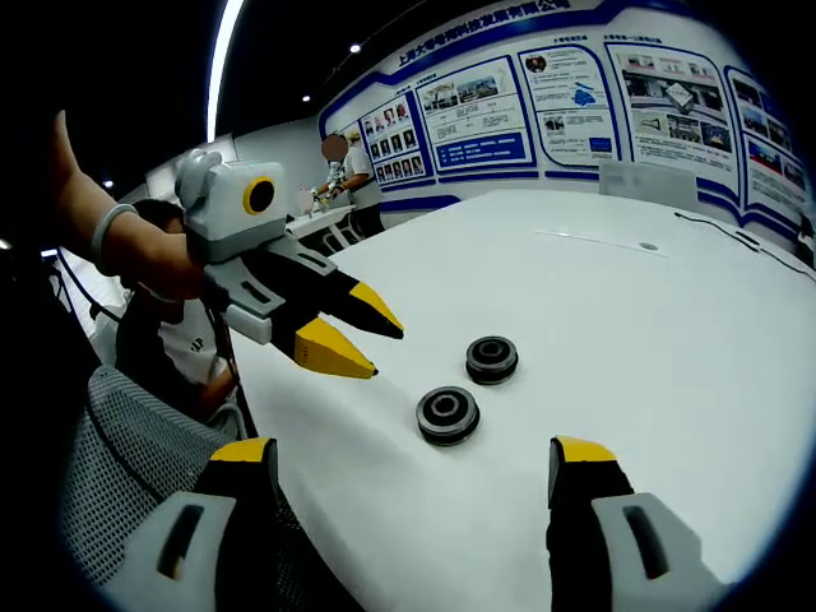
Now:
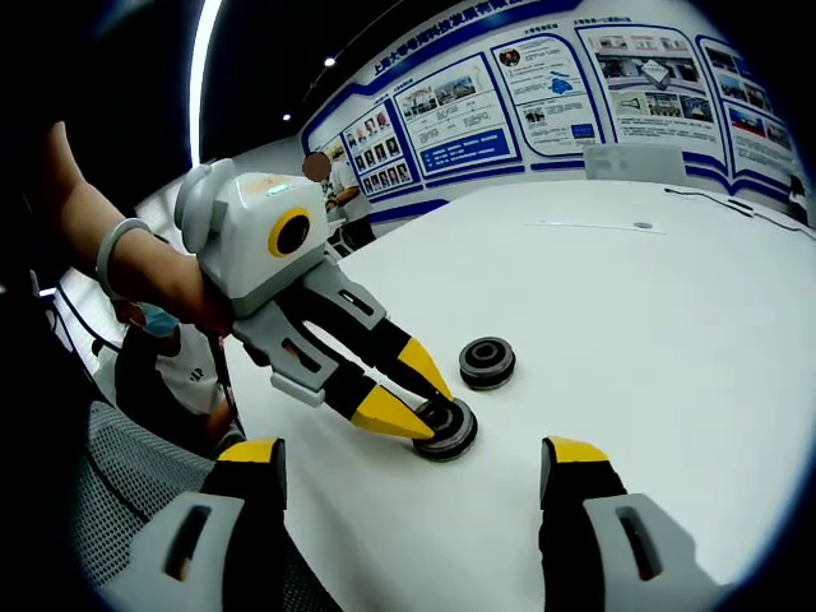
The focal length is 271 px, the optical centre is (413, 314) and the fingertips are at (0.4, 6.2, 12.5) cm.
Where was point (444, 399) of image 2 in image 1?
[451, 389]
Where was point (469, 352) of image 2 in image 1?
[476, 348]
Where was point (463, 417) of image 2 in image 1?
[467, 407]
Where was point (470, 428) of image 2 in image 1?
[473, 417]
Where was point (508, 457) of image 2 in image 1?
[509, 448]
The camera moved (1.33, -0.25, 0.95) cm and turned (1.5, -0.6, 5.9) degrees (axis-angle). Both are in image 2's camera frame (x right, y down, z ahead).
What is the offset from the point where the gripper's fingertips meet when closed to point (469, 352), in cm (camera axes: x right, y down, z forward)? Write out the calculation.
In image 1: (476, 348)
Lens distortion: small
Without the rotation = (476, 348) rotated by (-1.5, 0.6, -5.9) degrees = (483, 348)
Parallax in x = 483 - 469 = 14 px
Pixels from centre = 483 - 413 = 70 px
Depth = (focal length * move right - pixels from centre * move ahead) / parallax = (271 * 1.33 - 70 * 0.95) / 14 = (360.43 - 66.5) / 14 = 293.93 / 14 = 21.0 cm
Right of the camera ≈ 4.5 cm
Down from the camera ≈ 3.0 cm
Offset = (right, down, depth) - fingertips = (4.5, 3.0, 21.0) - (0.4, 6.2, 12.5) = (4.1, -3.2, 8.5) cm
Would the fingertips close on that exact spot? no
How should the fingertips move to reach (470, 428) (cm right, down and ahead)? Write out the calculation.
In image 1: (473, 417)
Lens distortion: too large to triangulate
Estimated depth ≈ 14.9 cm
Right of the camera ≈ 3.4 cm
Down from the camera ≈ 6.8 cm
Offset = (right, down, depth) - fingertips = (3.4, 6.8, 14.9) - (0.4, 6.2, 12.5) = (3.0, 0.6, 2.4) cm
Would the fingertips close on that exact spot? no
